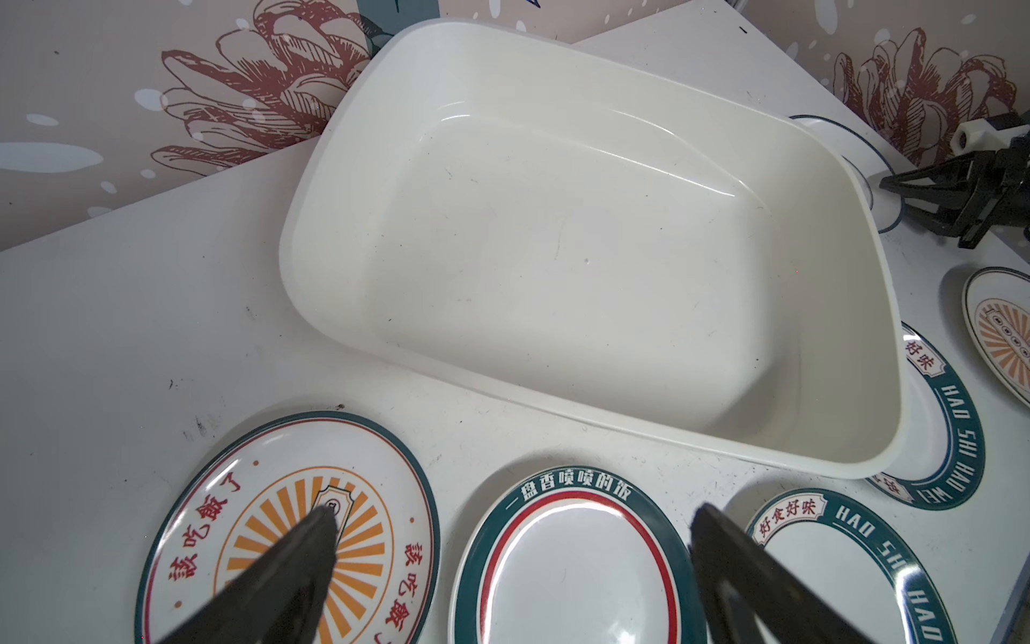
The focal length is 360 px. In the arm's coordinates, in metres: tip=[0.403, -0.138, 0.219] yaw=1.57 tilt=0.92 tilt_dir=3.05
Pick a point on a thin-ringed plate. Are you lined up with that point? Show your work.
Thin-ringed plate: pixel (313, 459)
Where the gripper would land if lowered straight down: (476, 510)
Gap right in the image ≈ -0.122 m
Gap up in the image ≈ 0.032 m
Image right, in the arm's axes = (cos(yaw), sin(yaw)) = (cos(1.57), sin(1.57)) = (0.001, 1.000)
Image up, in the arm's axes = (-sin(yaw), cos(yaw)) = (-1.000, 0.001)
Move = gap right × image right + gap up × image up = -0.122 × (0.001, 1.000) + 0.032 × (-1.000, 0.001) = (-0.032, -0.122) m
New position = tip + move = (0.403, -0.138) + (-0.032, -0.122) = (0.371, -0.260) m
Distance to move = √((-0.032)² + (-0.122)²) = 0.126 m
Lined up (within 0.02 m)? 0.126 ≥ 0.02, so no
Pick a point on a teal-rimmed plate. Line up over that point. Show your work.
Teal-rimmed plate: pixel (824, 535)
Where the gripper would land if lowered straight down: (476, 510)
Gap right in the image ≈ 0.293 m
Gap up in the image ≈ -0.022 m
Image right, in the arm's axes = (cos(yaw), sin(yaw)) = (cos(1.57), sin(1.57)) = (0.001, 1.000)
Image up, in the arm's axes = (-sin(yaw), cos(yaw)) = (-1.000, 0.001)
Move = gap right × image right + gap up × image up = 0.293 × (0.001, 1.000) + (-0.022) × (-1.000, 0.001) = (0.022, 0.293) m
New position = tip + move = (0.403, -0.138) + (0.022, 0.293) = (0.425, 0.155) m
Distance to move = √(0.022² + 0.293²) = 0.294 m
Lined up before moving (within 0.02 m)? 0.294 ≥ 0.02, so no
